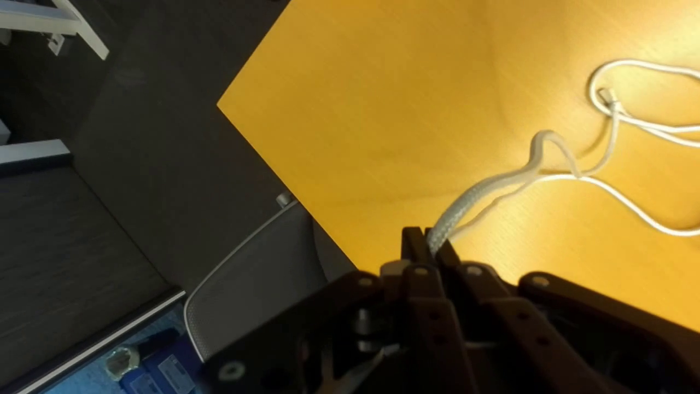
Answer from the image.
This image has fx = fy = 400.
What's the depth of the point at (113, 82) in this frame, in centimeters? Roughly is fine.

189 centimeters.

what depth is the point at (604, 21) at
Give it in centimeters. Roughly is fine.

43 centimeters.

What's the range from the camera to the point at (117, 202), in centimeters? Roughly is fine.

211 centimeters.

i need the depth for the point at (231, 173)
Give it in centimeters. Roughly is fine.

179 centimeters.

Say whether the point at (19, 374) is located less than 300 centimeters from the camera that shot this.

Yes.

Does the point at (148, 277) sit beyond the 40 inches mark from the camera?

Yes.

